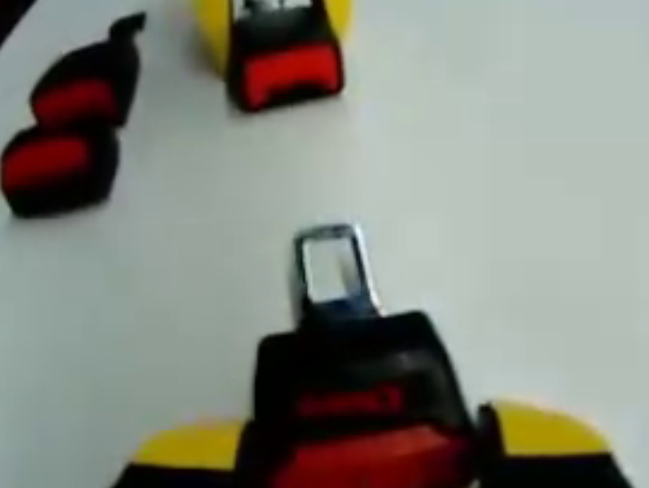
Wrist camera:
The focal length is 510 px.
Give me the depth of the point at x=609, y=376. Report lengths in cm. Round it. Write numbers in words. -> thirteen centimetres
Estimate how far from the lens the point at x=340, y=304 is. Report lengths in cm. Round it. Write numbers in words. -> fifteen centimetres
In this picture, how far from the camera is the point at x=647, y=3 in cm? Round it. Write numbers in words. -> thirty-one centimetres
